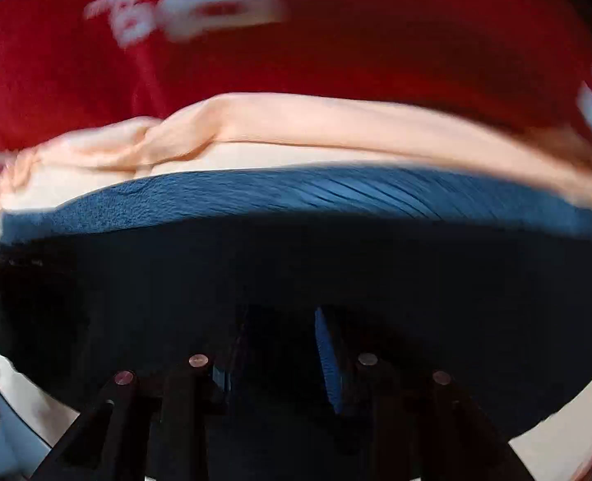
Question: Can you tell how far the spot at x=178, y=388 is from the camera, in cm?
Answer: around 6.0 cm

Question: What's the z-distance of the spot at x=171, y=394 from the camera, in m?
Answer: around 0.057 m

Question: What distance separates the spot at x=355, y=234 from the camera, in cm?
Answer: around 12.4 cm

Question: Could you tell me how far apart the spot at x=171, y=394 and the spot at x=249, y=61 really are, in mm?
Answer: around 172 mm

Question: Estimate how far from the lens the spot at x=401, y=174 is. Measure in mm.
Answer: around 121 mm

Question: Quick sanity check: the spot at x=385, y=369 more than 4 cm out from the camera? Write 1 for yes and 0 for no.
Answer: 1

